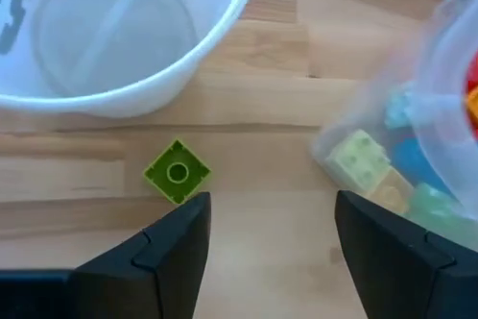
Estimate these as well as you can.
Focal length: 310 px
Input: The green block at 176,174 is how far from the camera? Roughly is fine. Reply in plain English.
Output: I'd estimate 20 centimetres.
Input: how far from the white plastic cup at 88,43 are the gripper tips right now
Roughly is fine. Reply in plain English.
Output: Distance is 18 centimetres.
Input: By how much, and which way, is the green block at 176,174 off to the side of the gripper? Roughly is fine. Reply in plain English.
Output: Something like 6 centimetres to the left.
